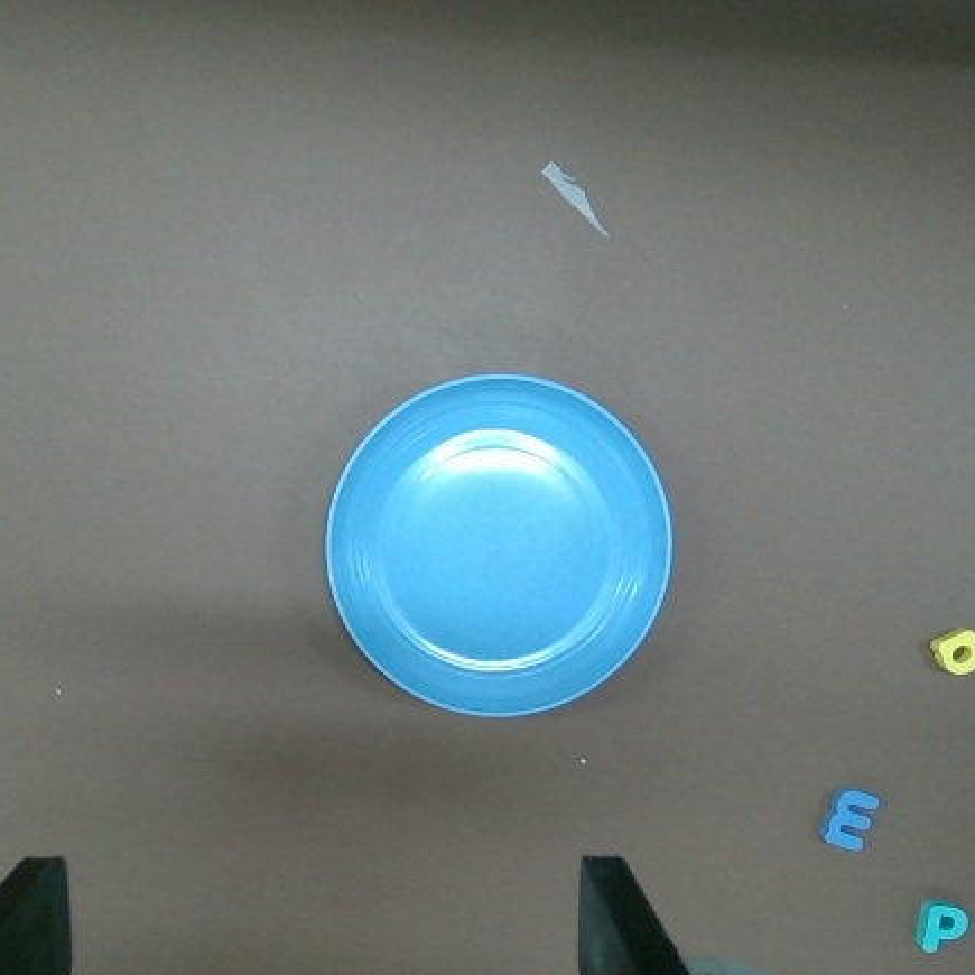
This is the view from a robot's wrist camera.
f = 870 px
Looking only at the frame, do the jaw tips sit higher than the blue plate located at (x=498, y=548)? no
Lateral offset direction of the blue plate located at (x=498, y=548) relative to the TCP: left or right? right
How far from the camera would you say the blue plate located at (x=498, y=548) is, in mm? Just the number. 517
